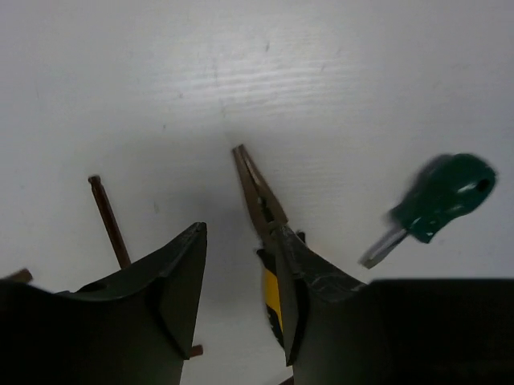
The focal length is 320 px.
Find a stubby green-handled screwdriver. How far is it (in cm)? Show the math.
Pixel: (454, 184)
Opposite edges: (370, 268), (480, 158)
Size in pixels = sqrt((480 - 370)**2 + (268 - 158)**2) = 156 px
Physical size ~ 9.4 cm
Depth = focal length * physical size / size in pixels = 320 * 9.4 / 156 = 19.3 cm
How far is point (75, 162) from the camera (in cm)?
18.8
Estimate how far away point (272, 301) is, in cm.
20.6
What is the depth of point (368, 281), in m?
0.222
